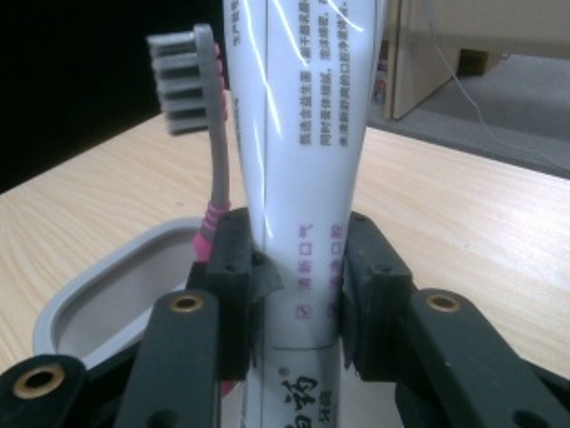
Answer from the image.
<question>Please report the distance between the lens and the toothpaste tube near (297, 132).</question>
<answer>7.6 cm.</answer>
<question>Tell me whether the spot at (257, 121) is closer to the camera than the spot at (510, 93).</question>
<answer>Yes.</answer>
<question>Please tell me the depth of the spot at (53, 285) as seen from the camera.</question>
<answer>29.2 cm.</answer>
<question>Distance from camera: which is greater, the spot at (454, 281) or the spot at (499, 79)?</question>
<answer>The spot at (499, 79).</answer>
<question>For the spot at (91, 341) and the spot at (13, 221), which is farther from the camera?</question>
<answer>The spot at (13, 221).</answer>
